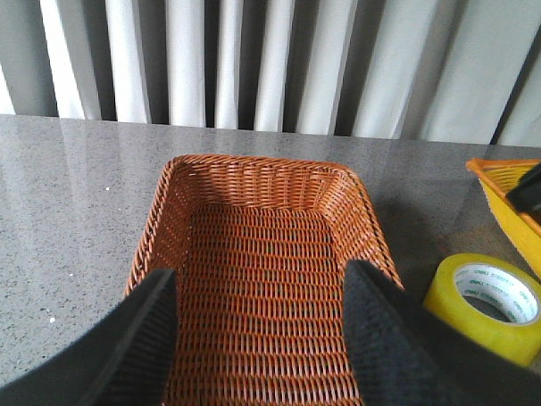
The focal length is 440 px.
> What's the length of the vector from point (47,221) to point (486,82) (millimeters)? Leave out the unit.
684
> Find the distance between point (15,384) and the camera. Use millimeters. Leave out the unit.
67
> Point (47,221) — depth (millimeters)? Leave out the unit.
522
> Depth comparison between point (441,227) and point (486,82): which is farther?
point (486,82)
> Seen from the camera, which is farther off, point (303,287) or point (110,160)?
point (110,160)
